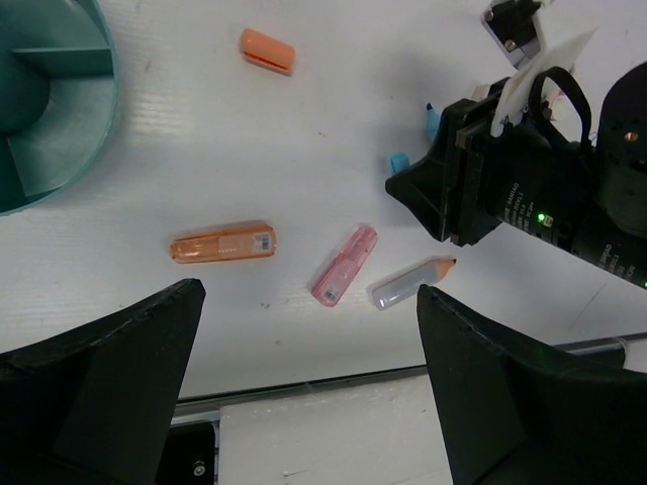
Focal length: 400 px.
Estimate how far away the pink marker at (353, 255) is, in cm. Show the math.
True span ≈ 8.4 cm
Endpoints: (319, 301), (373, 229)
Span in pixels = √((373 - 319)² + (301 - 229)²) = 90 px
Distance = focal length · true span / span in pixels = 400 · 8.4 / 90 = 37.3 cm
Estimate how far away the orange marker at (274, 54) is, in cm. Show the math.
True span ≈ 4.1 cm
Endpoints: (241, 42), (293, 61)
Span in pixels = √((293 - 241)² + (61 - 42)²) = 55 px
Distance = focal length · true span / span in pixels = 400 · 4.1 / 55 = 29.8 cm
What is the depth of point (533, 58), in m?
0.20
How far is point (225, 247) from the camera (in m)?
0.32
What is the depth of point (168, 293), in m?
0.12
